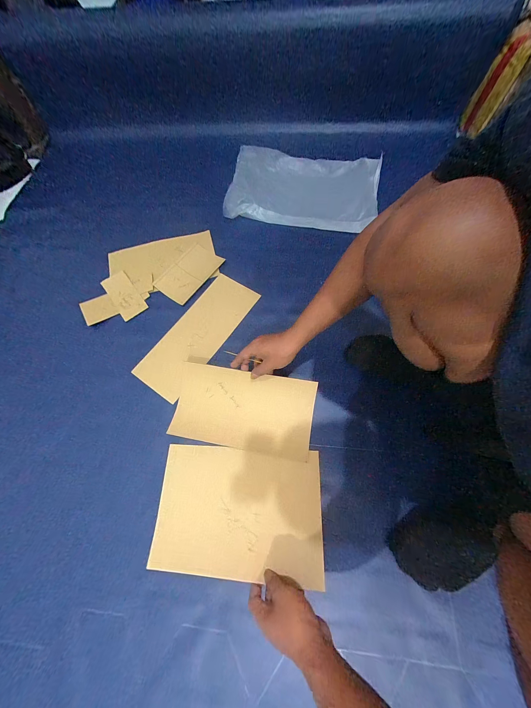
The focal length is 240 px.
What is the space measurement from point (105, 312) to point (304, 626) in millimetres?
733

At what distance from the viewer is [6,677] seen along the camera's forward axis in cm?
41.0

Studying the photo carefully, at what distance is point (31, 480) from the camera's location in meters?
0.546

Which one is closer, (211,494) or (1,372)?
(211,494)

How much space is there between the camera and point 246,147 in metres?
0.762

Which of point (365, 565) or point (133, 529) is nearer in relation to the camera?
point (365, 565)

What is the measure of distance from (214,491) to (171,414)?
9.86 inches

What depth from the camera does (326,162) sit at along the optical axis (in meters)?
0.795

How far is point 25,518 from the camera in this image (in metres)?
0.519

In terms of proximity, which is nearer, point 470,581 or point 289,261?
point 470,581

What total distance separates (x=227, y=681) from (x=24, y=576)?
42.9cm

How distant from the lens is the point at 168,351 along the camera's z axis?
58.0 cm

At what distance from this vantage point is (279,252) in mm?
718

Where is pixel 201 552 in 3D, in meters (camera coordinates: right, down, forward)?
(-0.112, 0.348, 0.426)

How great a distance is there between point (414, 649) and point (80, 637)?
1.870ft

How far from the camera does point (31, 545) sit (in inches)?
19.70

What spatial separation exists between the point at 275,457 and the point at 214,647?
310 mm

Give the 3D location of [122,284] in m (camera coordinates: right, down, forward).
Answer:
(-0.393, -0.191, 0.669)

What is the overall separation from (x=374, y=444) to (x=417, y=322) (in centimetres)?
33.3

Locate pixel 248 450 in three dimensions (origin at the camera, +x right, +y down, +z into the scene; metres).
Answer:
(-0.035, 0.202, 0.511)

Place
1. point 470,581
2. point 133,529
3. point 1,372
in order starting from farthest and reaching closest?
point 1,372 > point 133,529 > point 470,581

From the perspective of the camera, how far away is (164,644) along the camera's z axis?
41.0 centimetres

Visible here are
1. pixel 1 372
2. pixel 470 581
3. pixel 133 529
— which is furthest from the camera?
pixel 1 372
